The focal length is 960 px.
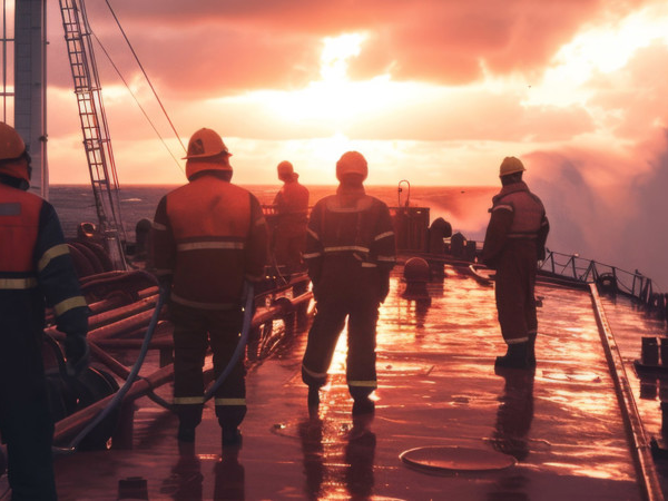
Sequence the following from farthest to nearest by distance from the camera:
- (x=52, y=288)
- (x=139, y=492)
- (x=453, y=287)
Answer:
(x=453, y=287)
(x=139, y=492)
(x=52, y=288)

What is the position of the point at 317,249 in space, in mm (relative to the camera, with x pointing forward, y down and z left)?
(7697, -4, 129)

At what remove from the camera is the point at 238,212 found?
6.38 meters

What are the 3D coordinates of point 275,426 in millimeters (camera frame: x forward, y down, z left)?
(7302, 1345, 445)

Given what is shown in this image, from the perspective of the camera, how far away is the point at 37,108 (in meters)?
20.6

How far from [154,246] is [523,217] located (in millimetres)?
4244

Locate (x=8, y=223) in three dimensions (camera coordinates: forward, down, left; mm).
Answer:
(4523, -128, 1526)

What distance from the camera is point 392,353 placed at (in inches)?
431

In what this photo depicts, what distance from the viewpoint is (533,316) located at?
9750mm

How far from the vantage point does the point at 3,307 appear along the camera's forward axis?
4.48 m

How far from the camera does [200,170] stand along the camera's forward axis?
257 inches

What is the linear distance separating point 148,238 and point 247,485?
4134mm

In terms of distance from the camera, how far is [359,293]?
7.64 meters

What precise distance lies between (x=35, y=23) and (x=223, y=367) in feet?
53.0

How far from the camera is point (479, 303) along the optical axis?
52.9 feet

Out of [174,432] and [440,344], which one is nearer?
[174,432]

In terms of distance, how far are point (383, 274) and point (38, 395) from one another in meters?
3.63

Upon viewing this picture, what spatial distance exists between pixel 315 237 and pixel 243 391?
1.58m

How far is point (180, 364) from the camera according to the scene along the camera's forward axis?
6.53 meters

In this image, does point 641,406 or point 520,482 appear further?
point 641,406

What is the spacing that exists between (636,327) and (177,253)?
13.8 meters

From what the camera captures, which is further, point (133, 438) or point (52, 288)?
point (133, 438)

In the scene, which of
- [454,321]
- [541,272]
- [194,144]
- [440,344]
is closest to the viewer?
[194,144]
